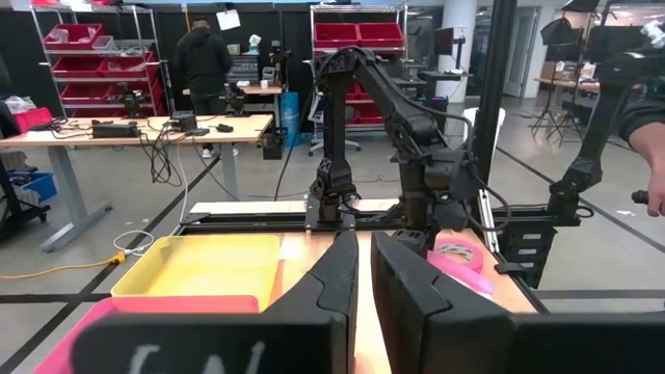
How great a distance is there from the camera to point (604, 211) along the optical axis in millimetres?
2708

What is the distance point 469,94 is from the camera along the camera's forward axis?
3797mm

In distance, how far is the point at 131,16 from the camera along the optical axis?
12.438 ft

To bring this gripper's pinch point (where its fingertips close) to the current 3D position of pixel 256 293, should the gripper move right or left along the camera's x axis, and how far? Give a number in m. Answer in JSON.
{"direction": "left", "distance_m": 0.159}

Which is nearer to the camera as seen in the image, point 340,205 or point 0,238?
point 340,205

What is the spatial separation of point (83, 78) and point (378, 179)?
11.418ft

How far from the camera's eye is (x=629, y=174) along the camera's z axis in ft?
11.276

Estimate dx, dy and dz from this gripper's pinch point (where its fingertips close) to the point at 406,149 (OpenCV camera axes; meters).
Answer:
(0.107, -0.087, 0.444)

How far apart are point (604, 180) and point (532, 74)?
2.419m

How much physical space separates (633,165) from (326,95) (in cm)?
442.2

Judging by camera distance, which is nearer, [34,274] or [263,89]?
[34,274]

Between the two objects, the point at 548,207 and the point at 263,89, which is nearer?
the point at 548,207

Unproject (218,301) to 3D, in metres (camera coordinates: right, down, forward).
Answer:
(-0.181, 0.174, 0.521)

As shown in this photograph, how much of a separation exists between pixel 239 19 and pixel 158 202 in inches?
93.16

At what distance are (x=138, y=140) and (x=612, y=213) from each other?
350.1 centimetres

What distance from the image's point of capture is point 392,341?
8.1cm

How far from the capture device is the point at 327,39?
3767mm

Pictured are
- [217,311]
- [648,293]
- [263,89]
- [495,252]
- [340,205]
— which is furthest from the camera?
[263,89]

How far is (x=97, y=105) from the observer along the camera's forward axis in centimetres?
365.1

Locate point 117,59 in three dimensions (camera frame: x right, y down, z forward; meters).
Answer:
(-2.471, -1.484, 3.784)

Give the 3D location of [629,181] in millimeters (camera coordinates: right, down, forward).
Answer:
(2885, -88, 3266)

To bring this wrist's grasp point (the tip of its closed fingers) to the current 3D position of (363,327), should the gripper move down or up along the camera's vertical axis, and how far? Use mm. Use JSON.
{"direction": "down", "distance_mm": 207}

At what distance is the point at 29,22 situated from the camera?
3.661 metres

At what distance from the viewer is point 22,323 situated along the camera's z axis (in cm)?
171.8

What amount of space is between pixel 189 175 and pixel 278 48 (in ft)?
5.887

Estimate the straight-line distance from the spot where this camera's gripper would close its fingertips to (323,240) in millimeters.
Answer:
704

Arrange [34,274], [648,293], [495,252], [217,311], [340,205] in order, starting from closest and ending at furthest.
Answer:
1. [217,311]
2. [495,252]
3. [340,205]
4. [648,293]
5. [34,274]
